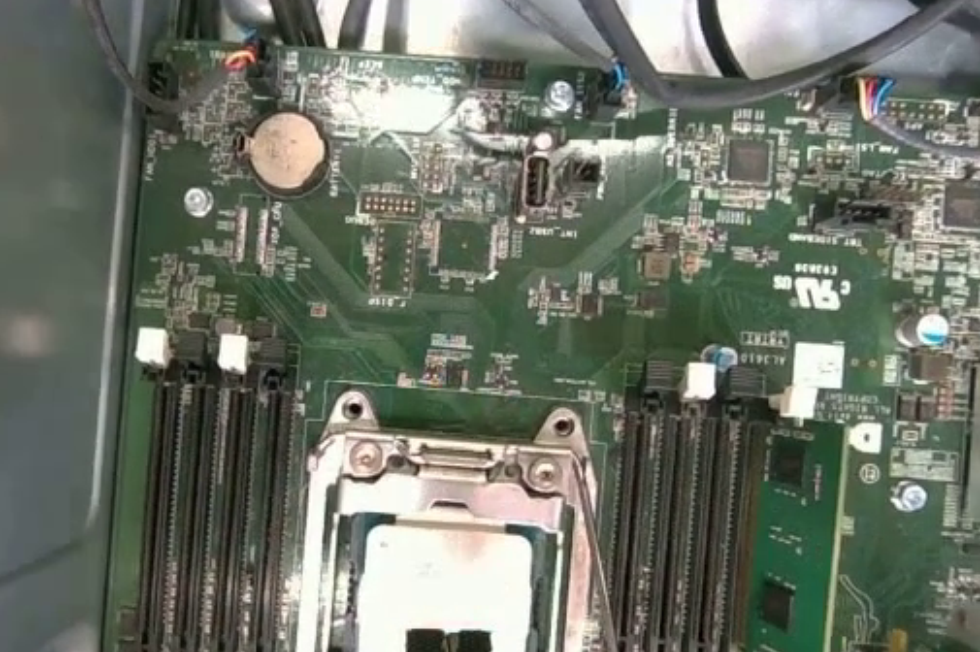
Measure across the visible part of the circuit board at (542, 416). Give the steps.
Real span ~ 22.4 cm
Edge pixels: (125, 416), (969, 416)
Apparent span = 969 - 125 = 844 px
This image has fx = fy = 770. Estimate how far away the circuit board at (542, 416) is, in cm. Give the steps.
Depth = focal length * real span / apparent span = 770 * 22.4 / 844 = 20.4 cm
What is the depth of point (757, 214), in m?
0.204
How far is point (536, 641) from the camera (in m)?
0.201
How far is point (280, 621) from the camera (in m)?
0.204
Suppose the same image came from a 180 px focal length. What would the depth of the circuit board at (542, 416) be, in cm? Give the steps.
Depth = focal length * real span / apparent span = 180 * 22.4 / 844 = 4.8 cm
